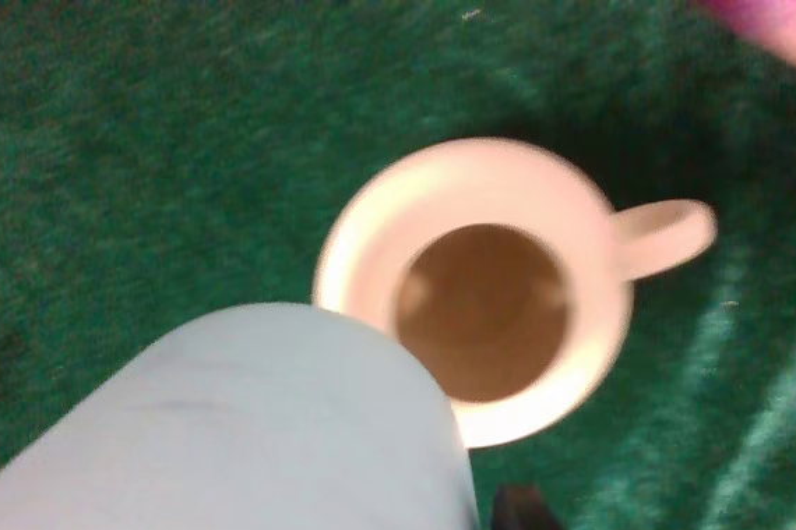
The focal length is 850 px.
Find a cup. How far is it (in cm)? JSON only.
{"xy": [482, 251], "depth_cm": 23.7}
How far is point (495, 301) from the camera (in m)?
0.244
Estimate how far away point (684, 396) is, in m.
0.290
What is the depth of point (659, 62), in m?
0.266
